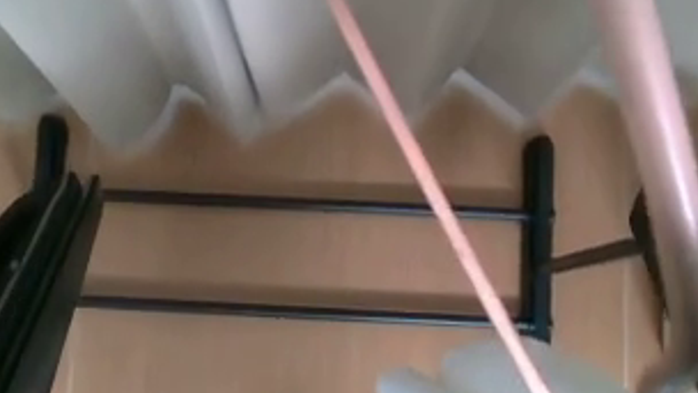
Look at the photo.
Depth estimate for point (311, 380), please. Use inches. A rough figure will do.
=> 45
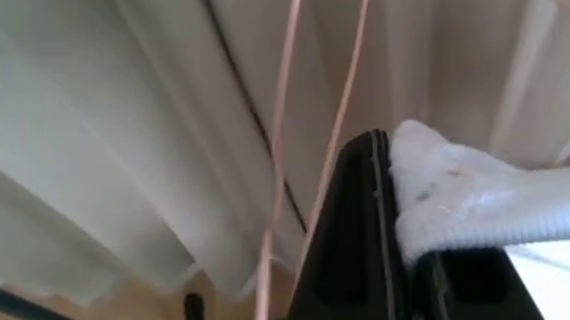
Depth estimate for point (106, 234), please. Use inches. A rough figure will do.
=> 42
